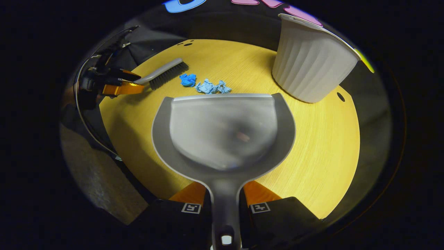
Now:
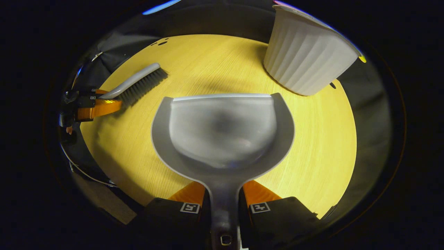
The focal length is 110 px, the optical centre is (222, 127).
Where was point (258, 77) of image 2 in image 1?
[265, 82]
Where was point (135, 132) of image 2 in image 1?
[152, 112]
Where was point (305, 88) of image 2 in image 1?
[306, 94]
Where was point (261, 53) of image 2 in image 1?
[272, 61]
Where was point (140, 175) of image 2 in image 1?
[145, 147]
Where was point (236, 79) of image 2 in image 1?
[244, 82]
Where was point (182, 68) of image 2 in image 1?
[202, 68]
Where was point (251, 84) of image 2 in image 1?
[256, 87]
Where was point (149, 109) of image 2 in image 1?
hidden
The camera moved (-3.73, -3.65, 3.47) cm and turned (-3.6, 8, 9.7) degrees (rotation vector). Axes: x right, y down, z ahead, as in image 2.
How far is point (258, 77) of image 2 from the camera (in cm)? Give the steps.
In image 1: (265, 82)
Lens distortion: too large to triangulate
Estimated depth ≈ 25.4 cm
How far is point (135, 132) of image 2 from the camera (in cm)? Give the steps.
In image 1: (152, 112)
Lens distortion: too large to triangulate
Estimated depth ≈ 19.2 cm
